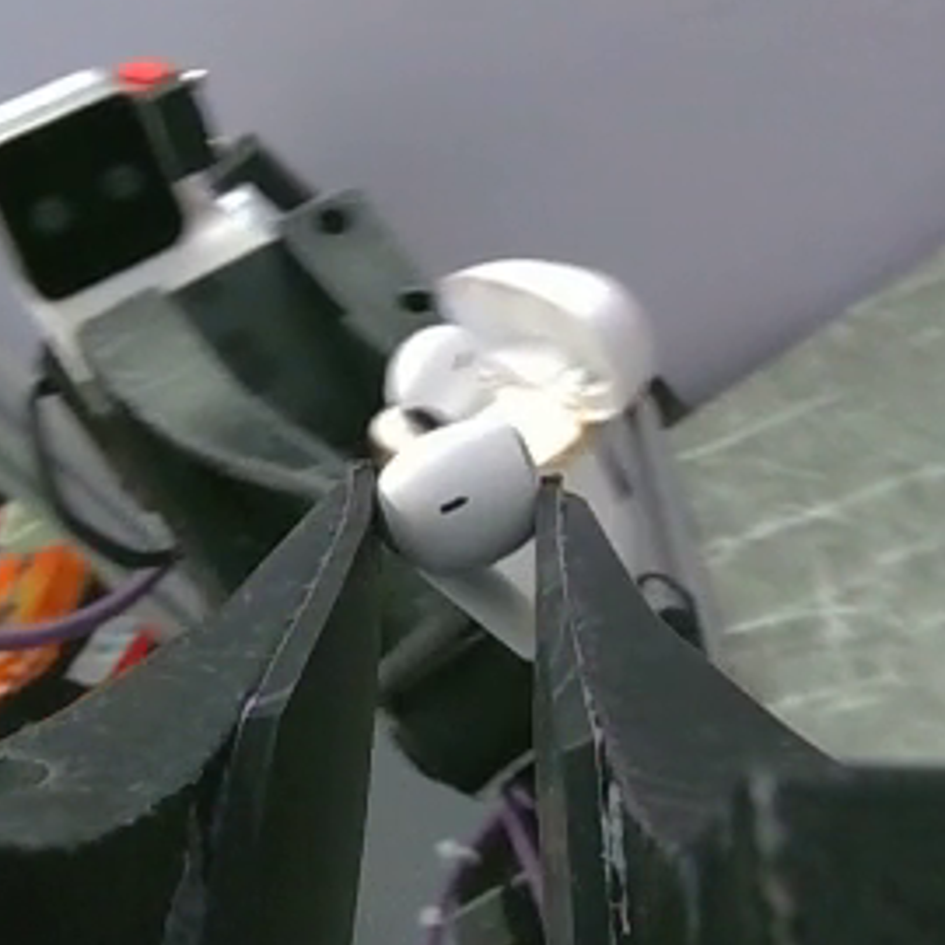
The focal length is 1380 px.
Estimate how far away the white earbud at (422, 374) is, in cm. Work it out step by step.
Actual size ≈ 1.6 cm
Edges: (386, 374), (488, 374)
Size in the image = 488 − 386 = 102 px
Depth = focal length × actual size ÷ size in the image = 1380 × 1.6 ÷ 102 = 21.6 cm
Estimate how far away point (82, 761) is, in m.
0.078
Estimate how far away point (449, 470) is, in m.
0.142
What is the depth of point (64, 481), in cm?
40.0
